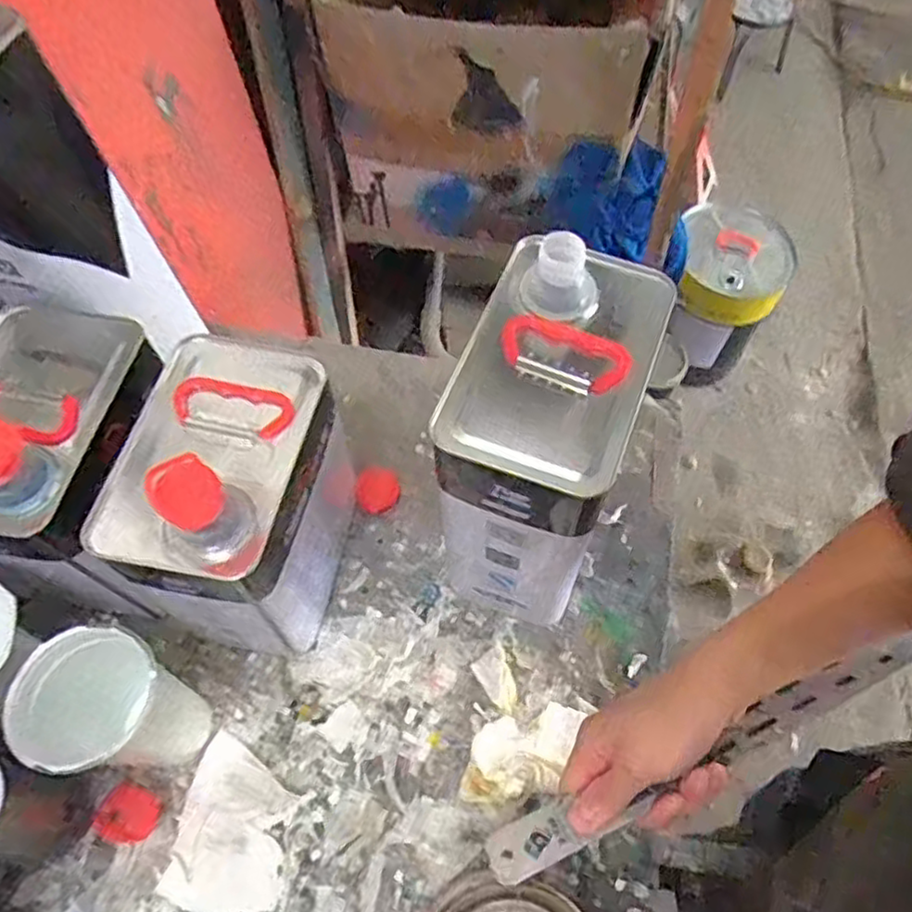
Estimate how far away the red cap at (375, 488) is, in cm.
62.6
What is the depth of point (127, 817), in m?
0.50
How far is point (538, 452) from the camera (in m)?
0.45
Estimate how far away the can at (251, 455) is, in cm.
50.5
